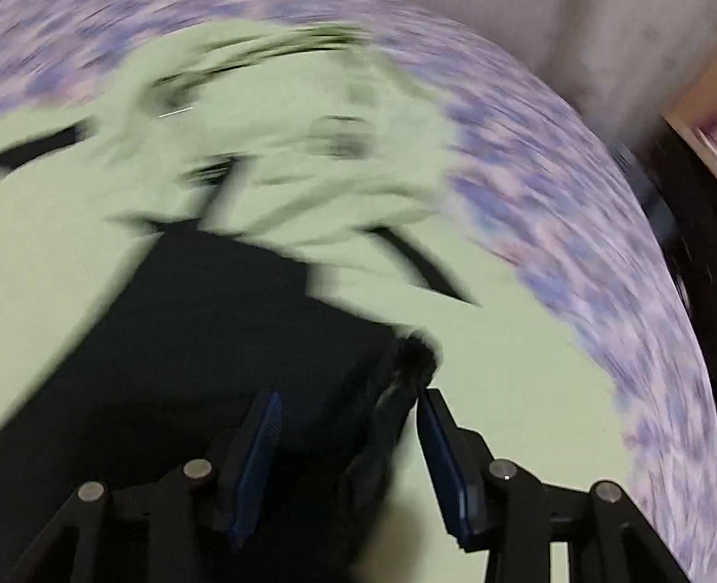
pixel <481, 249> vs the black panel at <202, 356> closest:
the black panel at <202, 356>
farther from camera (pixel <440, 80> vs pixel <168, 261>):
pixel <440, 80>
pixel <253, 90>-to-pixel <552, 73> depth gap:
68.5 centimeters
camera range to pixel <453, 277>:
23.5 centimeters
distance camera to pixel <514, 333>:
23.5 centimeters
